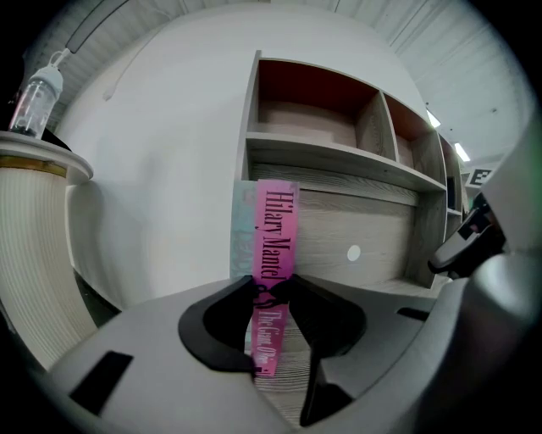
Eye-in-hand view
- If I'm looking through this camera, how far away is the pink book at (275, 242)?
- approximately 9.5 centimeters
- I'd like the distance from the camera to the teal book at (243, 230).
- approximately 14.7 centimeters
- How far from the camera would you say the spot at (338, 223) is?
- approximately 32.4 centimeters
- Tell me the depth offset from the spot at (299, 141) to the spot at (384, 156).
- approximately 3.7 centimeters
- How distant is the pink book at (275, 242) from the teal book at (243, 230)?
- approximately 6.3 centimeters
- Guess how far the spot at (350, 223) is from the lens.
- approximately 32.6 centimeters
- Which of the spot at (251, 176) and the spot at (367, 233) is the camera farther from?
- the spot at (367, 233)
- Checking: how far is the spot at (363, 180) from my camera right now?
- approximately 30.4 centimeters
